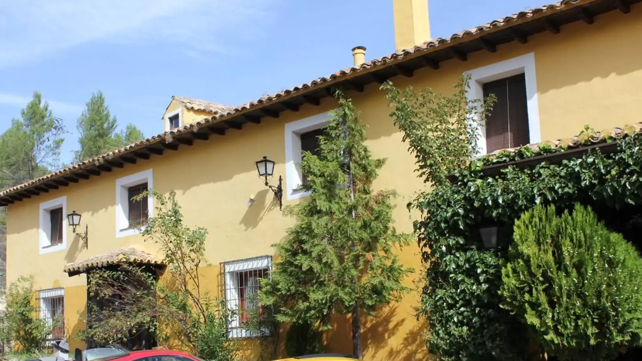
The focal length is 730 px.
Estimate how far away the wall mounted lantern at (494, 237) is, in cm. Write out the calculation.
Opposite edges: (479, 233), (509, 233)
Physical span ≈ 34.9 cm
Span in pixels = 509 − 479 = 30 px
Depth = focal length × physical span / span in pixels = 730 × 34.9 / 30 = 849.2 cm
